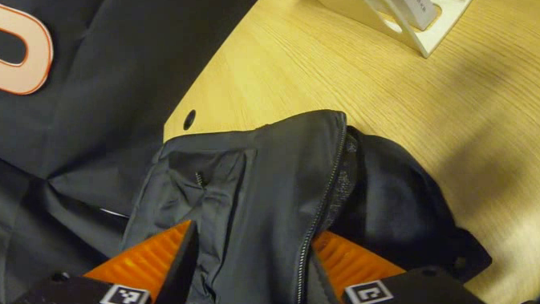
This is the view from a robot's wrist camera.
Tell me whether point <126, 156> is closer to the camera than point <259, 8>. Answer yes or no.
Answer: no
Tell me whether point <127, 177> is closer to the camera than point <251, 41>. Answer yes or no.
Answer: no
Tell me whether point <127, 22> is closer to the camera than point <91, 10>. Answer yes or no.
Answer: no
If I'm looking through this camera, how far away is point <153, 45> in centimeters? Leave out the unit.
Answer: 51.8
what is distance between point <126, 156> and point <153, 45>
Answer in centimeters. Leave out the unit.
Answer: 46.2
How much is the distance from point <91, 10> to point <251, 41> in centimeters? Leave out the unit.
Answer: 37.1
